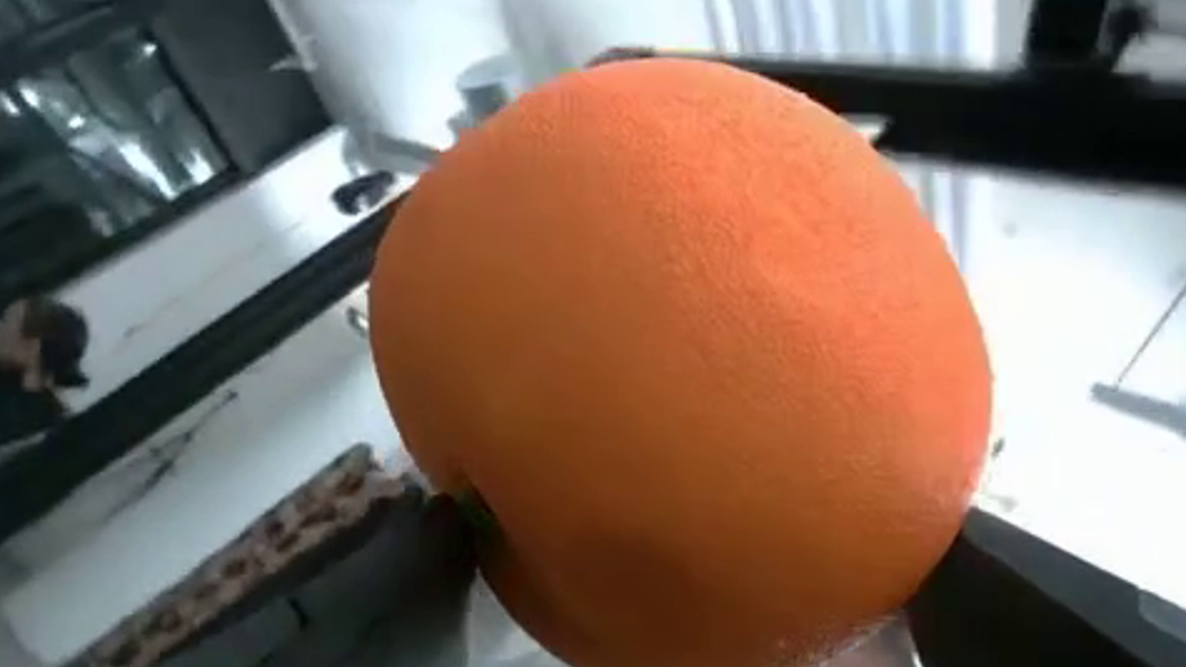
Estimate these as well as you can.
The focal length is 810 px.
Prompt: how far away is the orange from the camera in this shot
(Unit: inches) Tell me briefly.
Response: Looks like 3.3 inches.

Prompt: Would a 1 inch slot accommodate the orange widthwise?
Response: No

